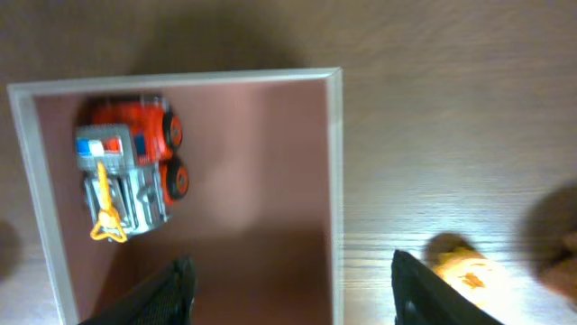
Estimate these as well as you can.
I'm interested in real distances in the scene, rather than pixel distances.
Prompt: Say how far the spot at (225, 262) is from the spot at (326, 43).
Response: Somewhere around 0.223m.

Prompt: What's the camera depth reading for the spot at (151, 95)?
Response: About 0.244m.

Prompt: In the actual world, the spot at (351, 298) is how far from the spot at (442, 270)?
Response: My estimate is 0.090m.

